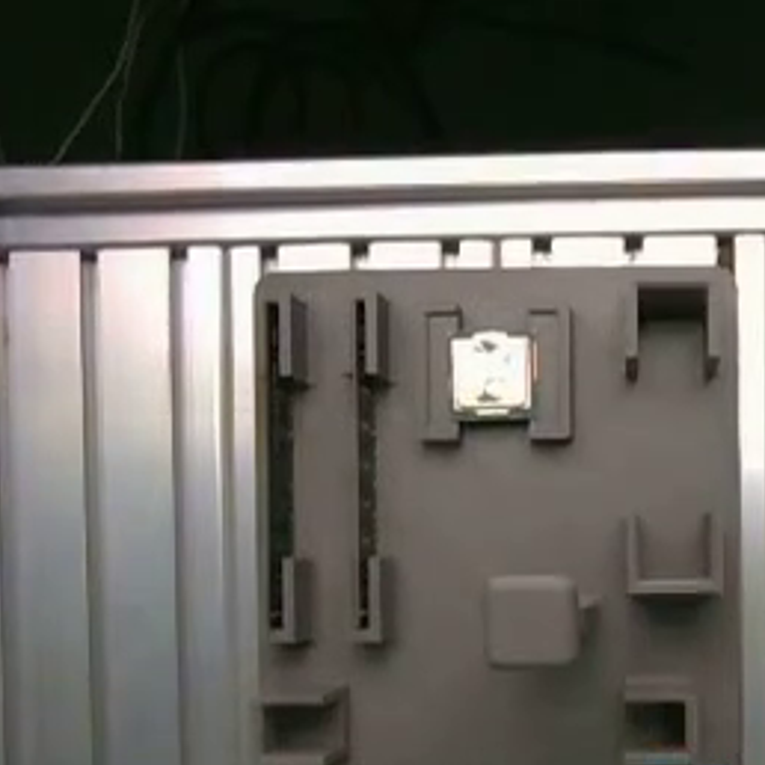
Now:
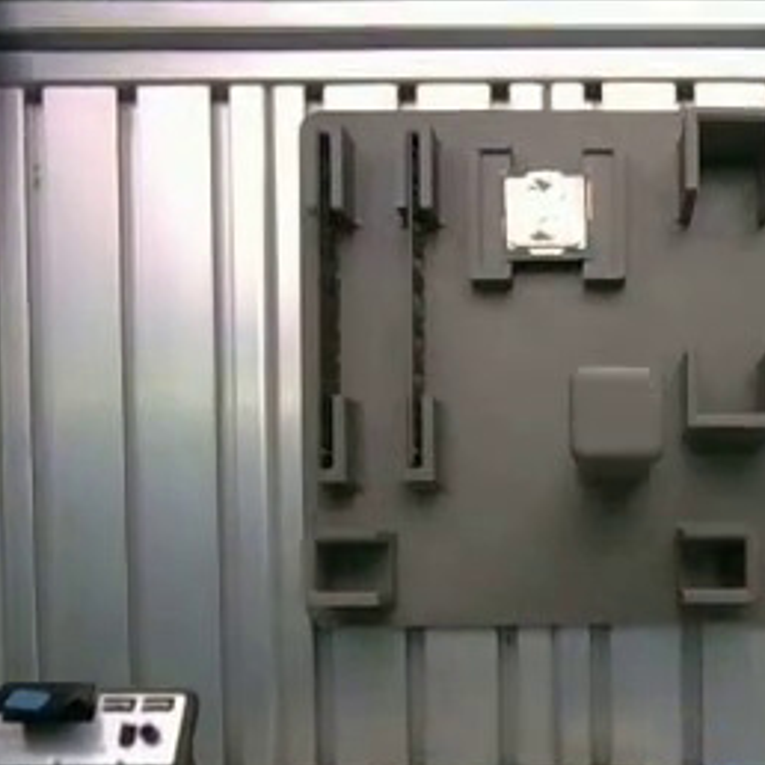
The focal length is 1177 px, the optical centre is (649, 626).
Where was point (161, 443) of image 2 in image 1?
[124, 596]
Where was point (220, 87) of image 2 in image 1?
[179, 248]
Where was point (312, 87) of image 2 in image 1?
[267, 247]
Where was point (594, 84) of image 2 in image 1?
[543, 239]
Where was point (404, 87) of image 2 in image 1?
[357, 245]
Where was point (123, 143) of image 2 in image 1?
[86, 304]
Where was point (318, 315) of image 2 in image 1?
[268, 480]
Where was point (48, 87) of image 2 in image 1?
[14, 251]
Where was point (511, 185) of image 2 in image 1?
[458, 346]
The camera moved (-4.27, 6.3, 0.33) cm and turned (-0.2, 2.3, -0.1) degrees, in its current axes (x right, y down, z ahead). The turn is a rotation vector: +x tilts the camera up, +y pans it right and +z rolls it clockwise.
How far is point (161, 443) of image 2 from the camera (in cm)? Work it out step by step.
In image 1: (124, 596)
Lens distortion: small
With the camera's turn undone = (124, 596) rotated by (0.2, -2.3, 0.1) degrees = (66, 590)
Disparity in y = 590 - 443 = 147 px
Pixels from centre = 590 - 626 = -36 px
Depth = (focal length · move down - pixels from centre · move ahead) / disparity = (1177 · 6.3 - (-36) · 0.33) / 147 = (7415.1 - (-11.88)) / 147 = 7426.98 / 147 = 50.5 cm
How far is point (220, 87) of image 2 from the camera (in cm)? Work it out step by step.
In image 1: (179, 248)
Lens distortion: small
With the camera's turn undone = (179, 248) rotated by (0.2, -2.3, 0.1) degrees = (123, 236)
Disparity in y = 236 - 87 = 149 px
Pixels from centre = 236 - 626 = -390 px
Depth = (focal length · move down - pixels from centre · move ahead) / disparity = (1177 · 6.3 - (-390) · 0.33) / 149 = (7415.1 - (-128.7)) / 149 = 7543.8 / 149 = 50.6 cm
